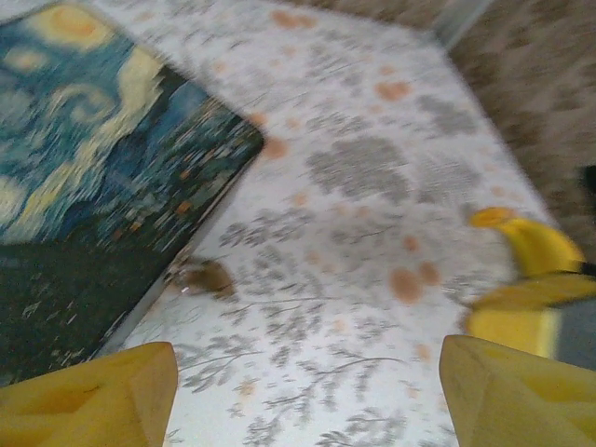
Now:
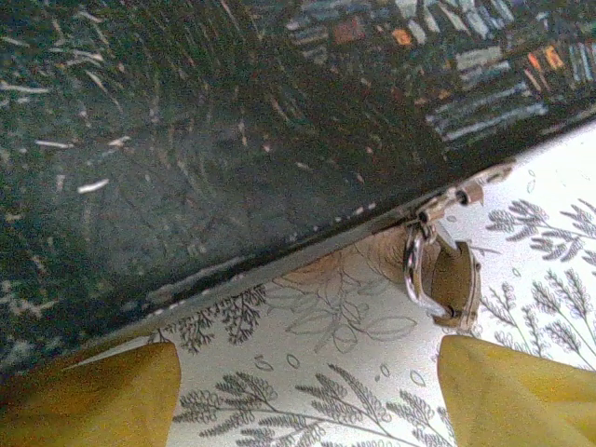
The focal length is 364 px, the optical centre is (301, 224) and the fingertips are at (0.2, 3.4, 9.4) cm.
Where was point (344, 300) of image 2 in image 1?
[166, 313]
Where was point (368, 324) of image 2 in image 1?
[183, 317]
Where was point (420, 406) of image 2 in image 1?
[223, 339]
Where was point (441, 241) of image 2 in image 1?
[191, 270]
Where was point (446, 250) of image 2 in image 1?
[198, 271]
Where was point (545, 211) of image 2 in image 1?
[245, 224]
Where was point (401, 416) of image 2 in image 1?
[216, 348]
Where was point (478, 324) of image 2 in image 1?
[235, 290]
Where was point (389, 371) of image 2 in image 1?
[203, 332]
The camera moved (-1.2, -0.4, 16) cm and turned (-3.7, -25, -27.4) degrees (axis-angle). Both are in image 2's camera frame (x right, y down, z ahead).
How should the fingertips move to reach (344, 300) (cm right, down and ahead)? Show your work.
Same point in image 1: (166, 313)
Lens distortion: small
Corrected for the turn = (166, 313) rotated by (3.7, 25, 27.4) degrees = (308, 253)
Disparity in y = 253 − 300 = -47 px
Pixels from centre = 253 − 224 = 29 px
Depth = (focal length × move down − pixels from centre × move ahead) / disparity = (364 × (-0.4) − 29 × 16) / (-47) = (-145.6 − 464) / (-47) = -609.6 / (-47) = 13.0 cm
Right of the camera = (x − centre x) × depth / focal length = (344 − 301) × 13.0 / 364 = 1.5 cm
Down from the camera = (y − centre y) × depth / focal length = (300 − 224) × 13.0 / 364 = 2.7 cm
Offset = (right, down, depth) − fingertips = (1.5, 2.7, 13.0) − (0.2, 3.4, 9.4) = (1.3, -0.7, 3.6) cm
Between the fingers? no
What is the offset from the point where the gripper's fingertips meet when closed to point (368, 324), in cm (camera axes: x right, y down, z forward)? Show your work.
Same point in image 1: (183, 317)
Lens distortion: small
Corrected for the turn = (183, 317) rotated by (3.7, 25, 27.4) degrees = (319, 264)
Disparity in y = 264 − 324 = -60 px
Pixels from centre = 264 − 224 = 40 px
Depth = (focal length × move down − pixels from centre × move ahead) / disparity = (364 × (-0.4) − 40 × 16) / (-60) = (-145.6 − 640) / (-60) = -785.6 / (-60) = 13.1 cm
Right of the camera = (x − centre x) × depth / focal length = (368 − 301) × 13.1 / 364 = 2.4 cm
Down from the camera = (y − centre y) × depth / focal length = (324 − 224) × 13.1 / 364 = 3.6 cm
Offset = (right, down, depth) − fingertips = (2.4, 3.6, 13.1) − (0.2, 3.4, 9.4) = (2.2, 0.2, 3.7) cm
Between the fingers? no
